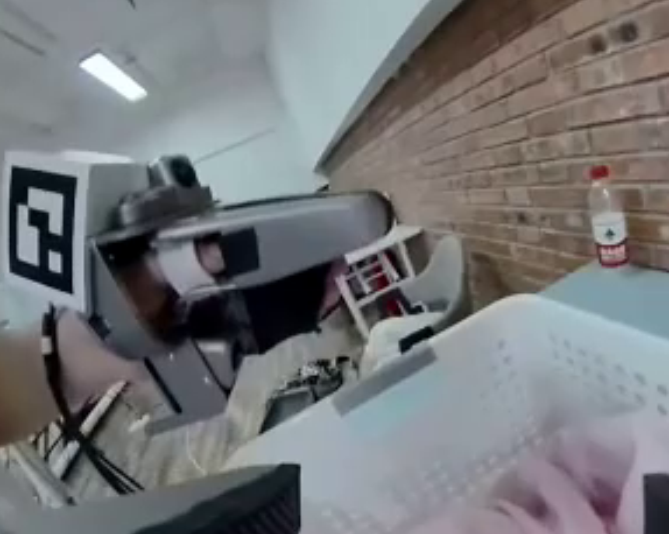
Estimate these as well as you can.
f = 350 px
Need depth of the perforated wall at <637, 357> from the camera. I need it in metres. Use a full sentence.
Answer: The image puts the perforated wall at <637, 357> at a depth of 0.136 m.
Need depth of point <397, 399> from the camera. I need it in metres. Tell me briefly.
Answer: The image puts point <397, 399> at a depth of 0.239 m.
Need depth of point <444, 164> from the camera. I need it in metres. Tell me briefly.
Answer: The image puts point <444, 164> at a depth of 1.263 m.
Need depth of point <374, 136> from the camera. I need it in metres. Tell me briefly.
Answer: The image puts point <374, 136> at a depth of 1.961 m.
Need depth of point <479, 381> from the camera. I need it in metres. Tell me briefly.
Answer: The image puts point <479, 381> at a depth of 0.241 m.
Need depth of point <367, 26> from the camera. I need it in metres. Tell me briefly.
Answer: The image puts point <367, 26> at a depth of 1.072 m.
